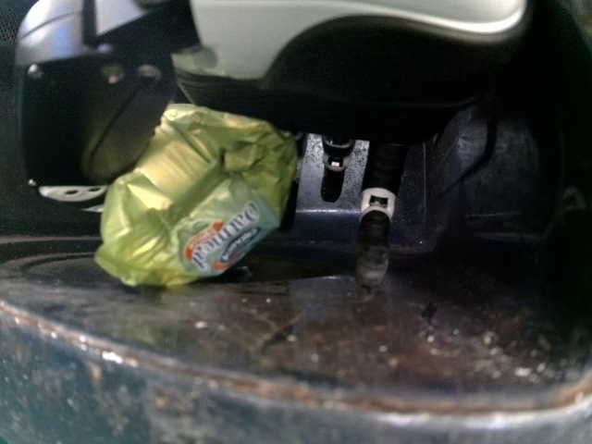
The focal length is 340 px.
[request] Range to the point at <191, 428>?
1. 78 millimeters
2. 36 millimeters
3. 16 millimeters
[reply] 2
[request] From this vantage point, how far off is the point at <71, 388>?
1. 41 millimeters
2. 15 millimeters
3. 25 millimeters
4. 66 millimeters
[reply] 1
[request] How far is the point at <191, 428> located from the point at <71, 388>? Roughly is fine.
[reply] 23 millimeters
